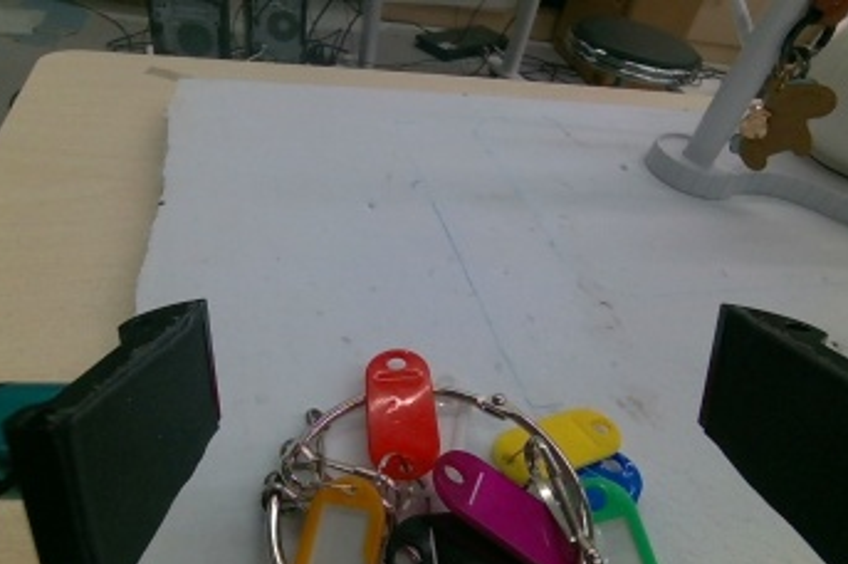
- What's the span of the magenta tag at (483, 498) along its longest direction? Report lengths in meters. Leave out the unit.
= 0.043
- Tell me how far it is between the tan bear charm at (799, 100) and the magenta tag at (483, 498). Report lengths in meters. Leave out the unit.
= 0.295
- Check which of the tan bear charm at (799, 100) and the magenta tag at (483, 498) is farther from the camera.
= tan bear charm
